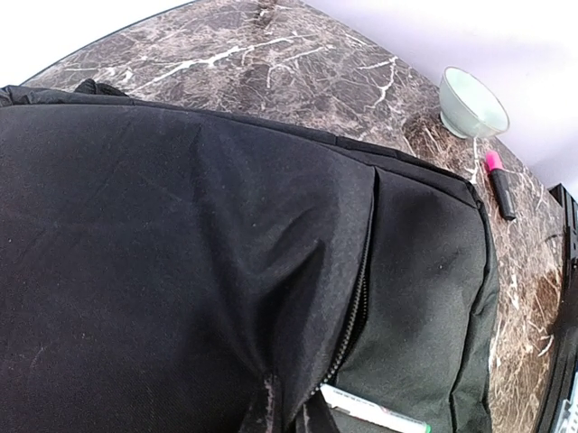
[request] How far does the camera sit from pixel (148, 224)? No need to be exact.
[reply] About 15 cm.
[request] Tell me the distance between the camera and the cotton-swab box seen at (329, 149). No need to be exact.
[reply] I can't see the cotton-swab box here.
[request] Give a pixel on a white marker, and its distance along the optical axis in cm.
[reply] (375, 413), 14 cm
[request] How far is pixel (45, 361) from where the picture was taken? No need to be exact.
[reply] The depth is 10 cm.
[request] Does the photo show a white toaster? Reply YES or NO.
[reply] NO
